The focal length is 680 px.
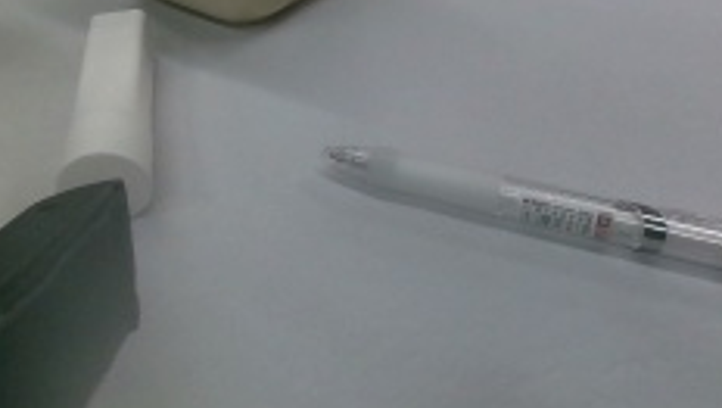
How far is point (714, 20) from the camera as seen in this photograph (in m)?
0.257

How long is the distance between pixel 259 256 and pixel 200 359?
1.27 inches

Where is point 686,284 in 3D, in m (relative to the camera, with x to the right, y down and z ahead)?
(0.081, 0.020, 0.167)

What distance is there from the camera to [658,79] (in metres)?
0.230

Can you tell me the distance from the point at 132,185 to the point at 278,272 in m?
0.047

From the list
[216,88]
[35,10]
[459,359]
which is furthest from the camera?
[35,10]

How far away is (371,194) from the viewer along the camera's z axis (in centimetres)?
19.5

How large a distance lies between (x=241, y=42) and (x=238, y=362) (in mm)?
142

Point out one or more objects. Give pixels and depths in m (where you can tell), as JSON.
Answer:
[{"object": "white cylinder", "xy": [107, 101], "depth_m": 0.196}, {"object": "clear pen", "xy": [530, 204]}]

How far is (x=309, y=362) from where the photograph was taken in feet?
0.515

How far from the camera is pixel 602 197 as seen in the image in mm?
190

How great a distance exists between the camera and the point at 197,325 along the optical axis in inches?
6.52

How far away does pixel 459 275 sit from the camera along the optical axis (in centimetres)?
17.3

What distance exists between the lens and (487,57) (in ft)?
0.800

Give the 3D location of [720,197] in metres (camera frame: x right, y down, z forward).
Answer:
(0.102, -0.002, 0.189)

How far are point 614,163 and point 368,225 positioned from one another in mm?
77

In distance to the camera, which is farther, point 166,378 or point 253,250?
point 253,250

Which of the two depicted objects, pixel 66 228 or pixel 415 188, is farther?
pixel 415 188
